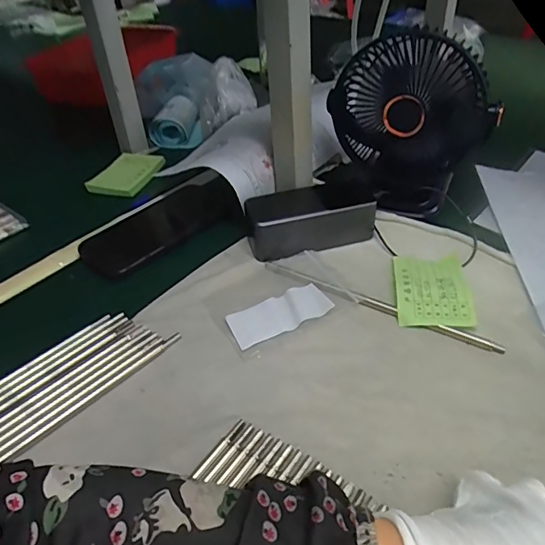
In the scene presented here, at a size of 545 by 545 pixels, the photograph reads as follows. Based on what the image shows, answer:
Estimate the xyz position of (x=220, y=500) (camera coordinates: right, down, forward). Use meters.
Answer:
(-0.024, 0.104, 0.221)

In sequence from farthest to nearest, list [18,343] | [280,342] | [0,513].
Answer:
[18,343] > [280,342] > [0,513]

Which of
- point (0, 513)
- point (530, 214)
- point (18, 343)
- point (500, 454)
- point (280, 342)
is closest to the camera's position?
point (0, 513)

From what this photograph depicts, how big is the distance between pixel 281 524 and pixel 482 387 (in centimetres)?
22.0

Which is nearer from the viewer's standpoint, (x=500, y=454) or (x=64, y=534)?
(x=64, y=534)

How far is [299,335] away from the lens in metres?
0.42

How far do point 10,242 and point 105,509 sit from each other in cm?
46.0

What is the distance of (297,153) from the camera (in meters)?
0.51

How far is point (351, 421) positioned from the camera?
349 mm

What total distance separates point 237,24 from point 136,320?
891 millimetres

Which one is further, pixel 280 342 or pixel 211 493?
pixel 280 342

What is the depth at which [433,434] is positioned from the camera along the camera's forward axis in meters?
0.34

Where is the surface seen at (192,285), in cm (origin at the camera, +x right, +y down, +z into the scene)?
(-7.9, 1.3, 47.4)

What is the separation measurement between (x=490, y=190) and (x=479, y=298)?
192 millimetres

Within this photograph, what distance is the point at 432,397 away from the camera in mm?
362

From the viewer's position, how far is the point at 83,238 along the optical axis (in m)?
0.55

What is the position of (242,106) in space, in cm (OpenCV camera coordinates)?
(-4.6, -25.4, 73.9)

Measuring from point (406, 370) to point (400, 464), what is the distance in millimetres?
80

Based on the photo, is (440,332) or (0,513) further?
(440,332)

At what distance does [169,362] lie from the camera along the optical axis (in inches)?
16.03

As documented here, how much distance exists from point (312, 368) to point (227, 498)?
0.588ft

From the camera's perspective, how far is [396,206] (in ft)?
1.79

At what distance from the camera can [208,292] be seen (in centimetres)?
46.5
